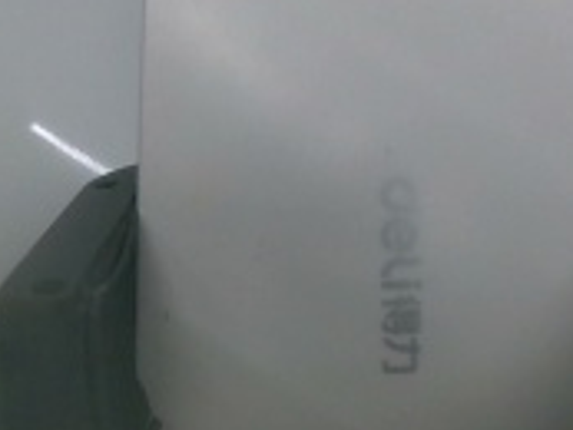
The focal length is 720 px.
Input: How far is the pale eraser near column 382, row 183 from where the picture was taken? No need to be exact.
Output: 82 millimetres
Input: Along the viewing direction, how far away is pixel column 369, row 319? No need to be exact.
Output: 82 millimetres
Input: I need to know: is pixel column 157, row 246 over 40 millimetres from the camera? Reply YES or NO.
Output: YES
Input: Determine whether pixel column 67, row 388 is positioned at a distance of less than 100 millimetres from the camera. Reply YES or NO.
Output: YES
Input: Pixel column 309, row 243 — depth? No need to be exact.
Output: 82 millimetres
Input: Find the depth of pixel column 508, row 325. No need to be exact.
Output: 83 millimetres
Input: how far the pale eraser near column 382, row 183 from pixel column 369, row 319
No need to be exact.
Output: 15 millimetres
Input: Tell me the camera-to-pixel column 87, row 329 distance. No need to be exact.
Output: 71 millimetres
